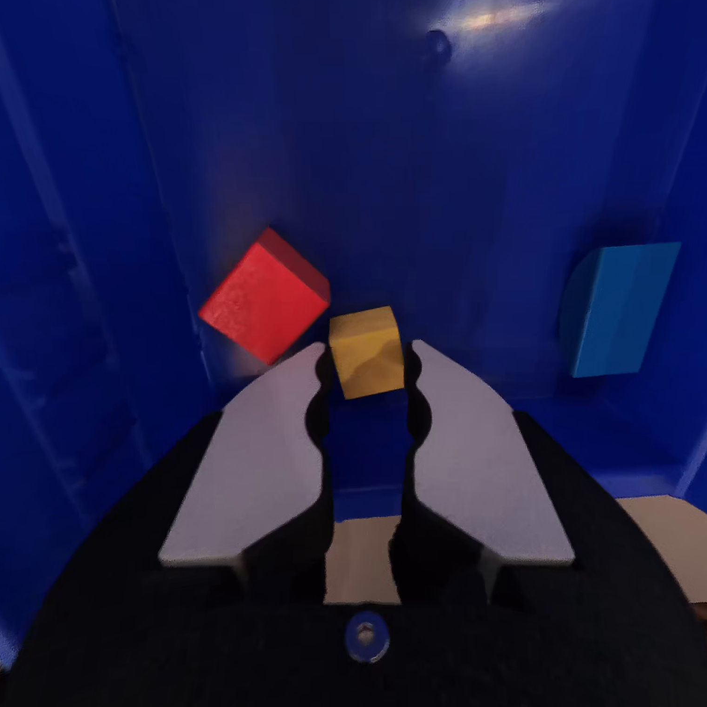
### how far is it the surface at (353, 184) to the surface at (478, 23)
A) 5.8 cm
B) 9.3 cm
A

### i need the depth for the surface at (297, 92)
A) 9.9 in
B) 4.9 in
B

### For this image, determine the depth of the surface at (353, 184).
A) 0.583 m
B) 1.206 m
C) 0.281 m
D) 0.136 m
D

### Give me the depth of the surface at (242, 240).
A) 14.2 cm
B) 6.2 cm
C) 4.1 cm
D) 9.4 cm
A

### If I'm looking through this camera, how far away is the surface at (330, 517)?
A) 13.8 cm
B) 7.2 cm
B

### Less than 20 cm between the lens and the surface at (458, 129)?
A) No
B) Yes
B

